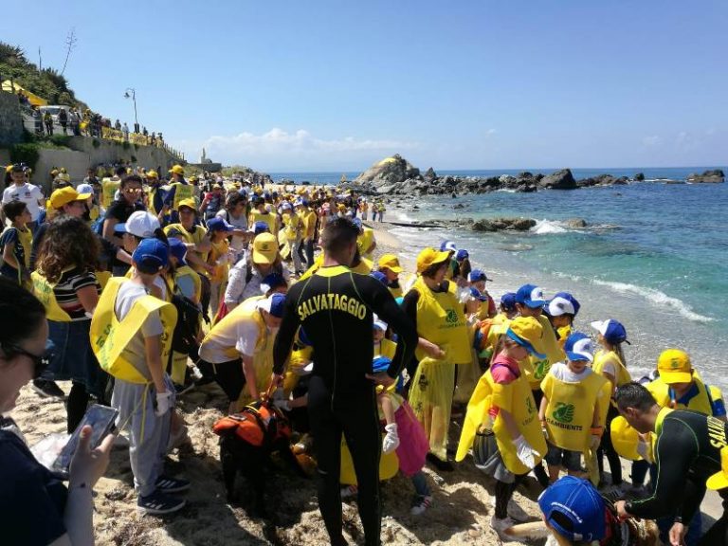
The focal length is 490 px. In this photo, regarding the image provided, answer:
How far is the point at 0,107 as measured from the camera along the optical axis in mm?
19000

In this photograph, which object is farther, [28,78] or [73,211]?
[28,78]

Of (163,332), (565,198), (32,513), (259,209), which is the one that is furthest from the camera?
(565,198)

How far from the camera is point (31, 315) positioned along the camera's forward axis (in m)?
1.39

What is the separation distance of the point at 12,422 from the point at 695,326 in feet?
43.8

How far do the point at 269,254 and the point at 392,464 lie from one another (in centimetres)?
229

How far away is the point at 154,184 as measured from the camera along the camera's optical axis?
11852 mm

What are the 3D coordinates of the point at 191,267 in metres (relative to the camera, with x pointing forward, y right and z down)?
(5.50, -1.93, -0.06)

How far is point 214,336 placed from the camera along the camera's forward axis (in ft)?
13.1

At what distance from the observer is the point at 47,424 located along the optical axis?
4.36 m

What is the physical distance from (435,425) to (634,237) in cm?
2788

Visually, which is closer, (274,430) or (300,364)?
(274,430)

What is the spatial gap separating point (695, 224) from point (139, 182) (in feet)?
125

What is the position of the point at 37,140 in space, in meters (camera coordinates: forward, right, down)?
(20.88, -13.82, -5.60)

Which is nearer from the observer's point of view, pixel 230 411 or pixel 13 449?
pixel 13 449

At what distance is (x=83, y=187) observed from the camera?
29.0 feet

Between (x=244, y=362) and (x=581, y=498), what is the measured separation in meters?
2.52

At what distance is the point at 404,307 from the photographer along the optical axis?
4.30m

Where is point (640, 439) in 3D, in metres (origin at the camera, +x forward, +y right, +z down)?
(3.92, 2.20, 1.32)

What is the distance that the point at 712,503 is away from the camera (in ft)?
15.3

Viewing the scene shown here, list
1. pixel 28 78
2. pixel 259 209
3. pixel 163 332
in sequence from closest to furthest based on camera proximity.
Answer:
pixel 163 332 < pixel 259 209 < pixel 28 78

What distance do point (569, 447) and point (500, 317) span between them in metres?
1.68

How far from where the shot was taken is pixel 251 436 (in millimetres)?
3510
